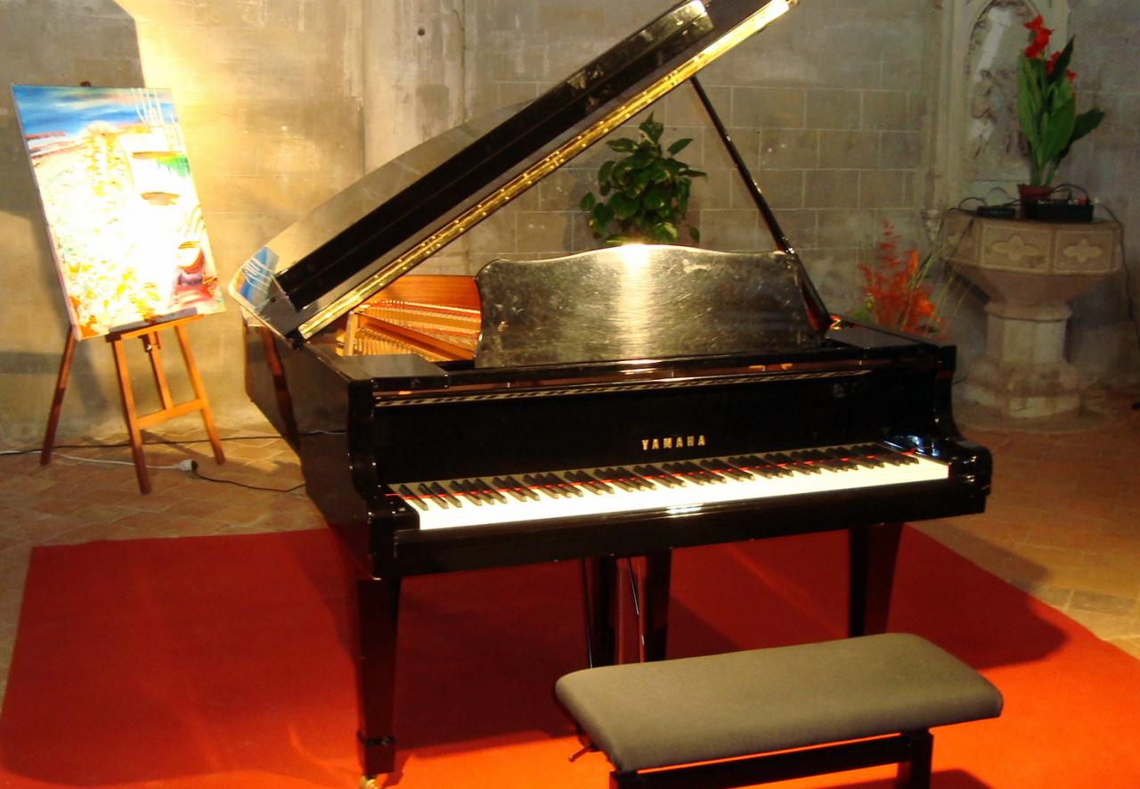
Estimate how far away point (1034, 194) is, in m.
6.027
